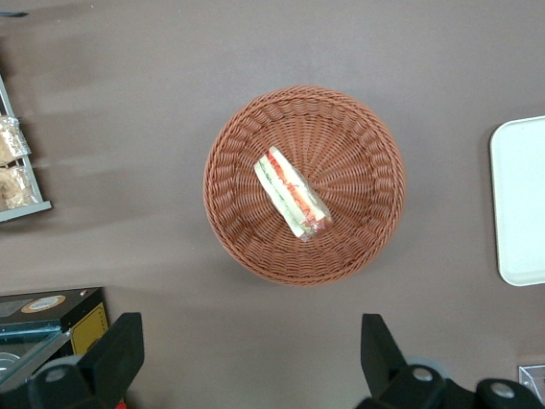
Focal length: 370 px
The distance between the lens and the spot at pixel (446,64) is 0.55 m.
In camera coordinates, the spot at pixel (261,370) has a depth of 0.66 m.
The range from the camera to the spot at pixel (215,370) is 0.66 m.
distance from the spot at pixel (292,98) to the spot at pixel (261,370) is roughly 0.46 m
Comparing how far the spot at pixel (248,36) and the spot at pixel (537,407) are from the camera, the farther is the spot at pixel (248,36).
